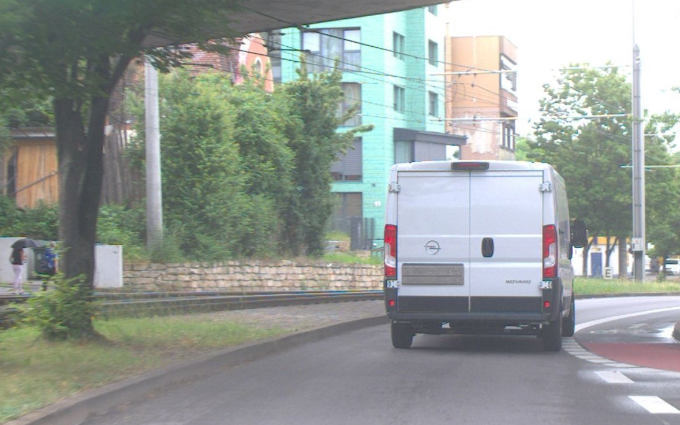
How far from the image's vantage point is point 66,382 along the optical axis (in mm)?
15656

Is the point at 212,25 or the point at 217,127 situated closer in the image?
the point at 212,25

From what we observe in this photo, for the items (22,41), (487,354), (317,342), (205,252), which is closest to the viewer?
(22,41)

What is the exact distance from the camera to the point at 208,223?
74.2 metres

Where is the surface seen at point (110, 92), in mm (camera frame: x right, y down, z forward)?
(-2220, -1155, 19134)

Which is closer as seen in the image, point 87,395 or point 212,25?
point 87,395

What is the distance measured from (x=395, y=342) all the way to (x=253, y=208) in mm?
51586

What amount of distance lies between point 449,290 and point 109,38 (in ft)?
21.0

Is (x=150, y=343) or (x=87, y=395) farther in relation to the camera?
(x=150, y=343)

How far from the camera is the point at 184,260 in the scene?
71.9 meters

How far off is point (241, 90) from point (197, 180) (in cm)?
637

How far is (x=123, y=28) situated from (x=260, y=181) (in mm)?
59016

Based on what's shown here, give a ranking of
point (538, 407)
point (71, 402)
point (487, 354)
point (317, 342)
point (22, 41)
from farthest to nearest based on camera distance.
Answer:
point (317, 342) → point (487, 354) → point (22, 41) → point (538, 407) → point (71, 402)

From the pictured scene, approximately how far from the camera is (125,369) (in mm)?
17080

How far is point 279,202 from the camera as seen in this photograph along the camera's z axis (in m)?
78.5

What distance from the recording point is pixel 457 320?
72.8 feet

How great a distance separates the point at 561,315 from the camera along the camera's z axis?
2207 centimetres

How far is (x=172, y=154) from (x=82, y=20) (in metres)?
54.7

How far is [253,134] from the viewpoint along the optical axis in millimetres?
79079

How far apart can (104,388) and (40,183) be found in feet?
202

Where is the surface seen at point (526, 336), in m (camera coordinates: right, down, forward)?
(2.16, 1.43, 22.94)

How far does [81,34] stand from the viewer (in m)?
18.1

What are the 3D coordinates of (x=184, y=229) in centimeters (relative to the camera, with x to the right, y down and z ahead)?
(-568, 62, 7211)
